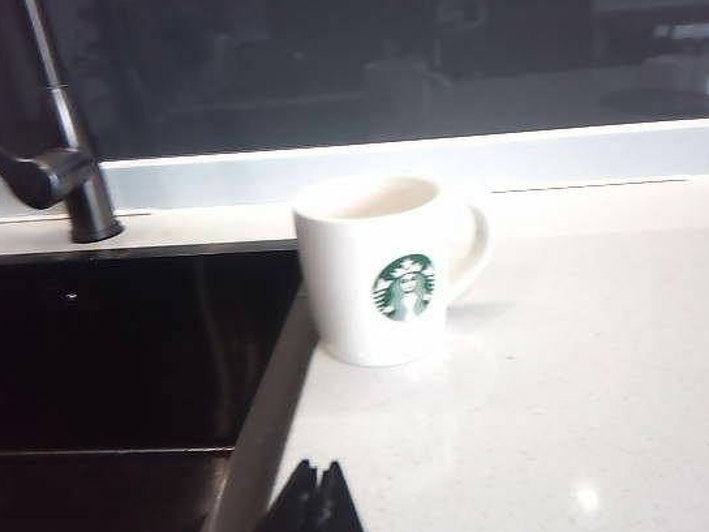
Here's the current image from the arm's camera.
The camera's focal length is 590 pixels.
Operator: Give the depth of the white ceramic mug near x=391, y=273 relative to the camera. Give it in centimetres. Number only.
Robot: 30.5
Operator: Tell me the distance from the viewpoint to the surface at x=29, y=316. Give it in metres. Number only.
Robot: 0.529
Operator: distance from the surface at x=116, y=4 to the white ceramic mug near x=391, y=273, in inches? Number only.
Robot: 17.3
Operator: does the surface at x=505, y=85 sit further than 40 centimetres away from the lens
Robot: yes
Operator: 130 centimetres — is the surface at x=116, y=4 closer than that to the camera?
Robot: yes
